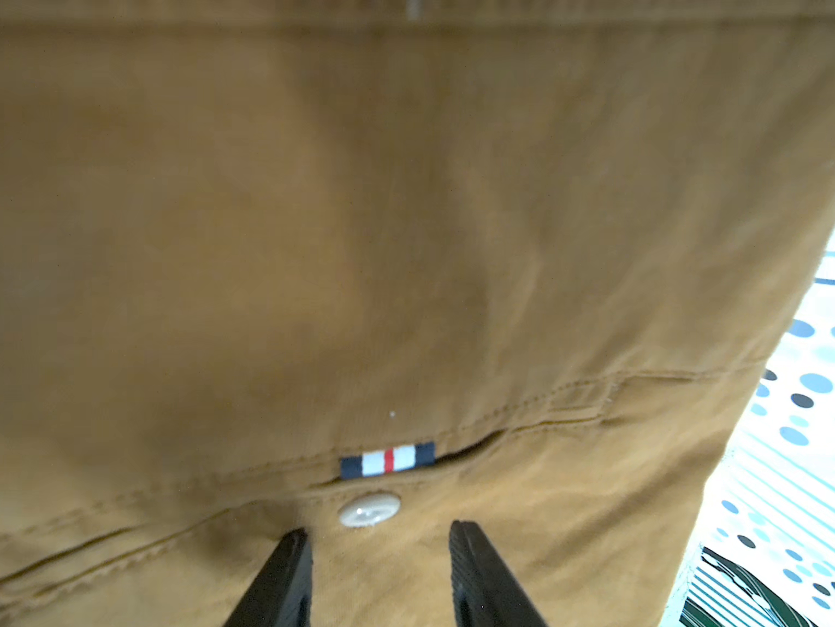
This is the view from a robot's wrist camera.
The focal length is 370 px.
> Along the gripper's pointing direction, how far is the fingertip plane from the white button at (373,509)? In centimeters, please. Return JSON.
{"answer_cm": 0.6}
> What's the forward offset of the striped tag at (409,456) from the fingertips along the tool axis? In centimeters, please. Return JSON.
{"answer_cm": 1.2}
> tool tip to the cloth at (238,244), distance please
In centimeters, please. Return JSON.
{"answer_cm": 7.5}
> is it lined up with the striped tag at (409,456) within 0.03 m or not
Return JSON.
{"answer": true}
